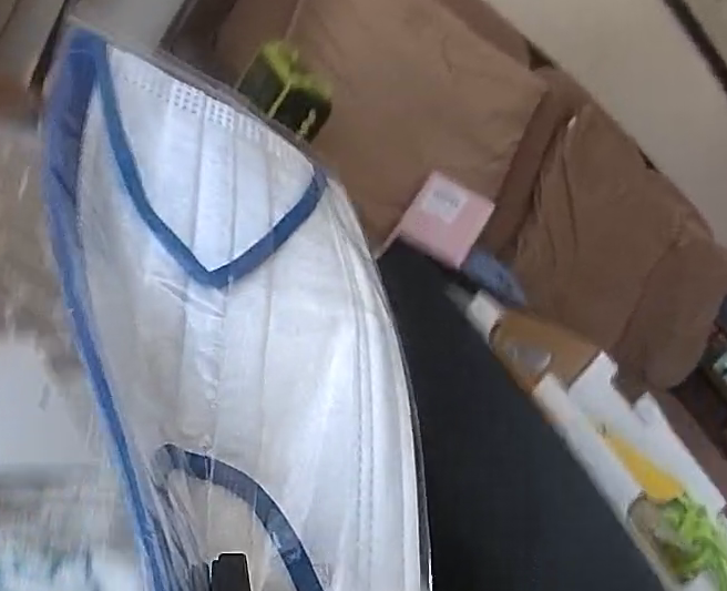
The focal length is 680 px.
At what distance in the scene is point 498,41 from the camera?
1.264m

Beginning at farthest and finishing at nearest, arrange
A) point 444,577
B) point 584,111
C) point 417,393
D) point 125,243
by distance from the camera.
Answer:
point 584,111, point 417,393, point 444,577, point 125,243

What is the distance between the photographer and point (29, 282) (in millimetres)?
275

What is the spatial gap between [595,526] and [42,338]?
0.258 m

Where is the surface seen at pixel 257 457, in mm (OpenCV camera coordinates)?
(-21, 32, 133)

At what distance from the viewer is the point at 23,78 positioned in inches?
40.01

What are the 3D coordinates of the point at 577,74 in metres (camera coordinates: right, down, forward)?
(0.572, -0.572, 1.655)

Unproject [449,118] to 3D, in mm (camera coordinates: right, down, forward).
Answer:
(154, -300, 1135)

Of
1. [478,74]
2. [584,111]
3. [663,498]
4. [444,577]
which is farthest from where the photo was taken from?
[584,111]

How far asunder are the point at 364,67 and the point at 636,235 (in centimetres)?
93.2

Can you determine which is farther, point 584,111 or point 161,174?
point 584,111

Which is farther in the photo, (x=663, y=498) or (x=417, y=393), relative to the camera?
(x=663, y=498)

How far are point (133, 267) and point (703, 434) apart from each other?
2.189 metres

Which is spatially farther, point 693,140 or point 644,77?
point 693,140

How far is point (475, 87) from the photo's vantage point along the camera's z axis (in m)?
1.179

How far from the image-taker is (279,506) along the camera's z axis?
13.0 centimetres

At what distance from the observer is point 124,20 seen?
1.097 meters

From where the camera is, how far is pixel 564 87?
141.0 centimetres

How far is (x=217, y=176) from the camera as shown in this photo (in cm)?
16.2

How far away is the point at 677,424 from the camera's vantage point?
6.013 feet

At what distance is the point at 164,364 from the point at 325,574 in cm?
5.2

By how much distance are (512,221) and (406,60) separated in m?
0.491

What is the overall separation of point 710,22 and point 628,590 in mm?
1977
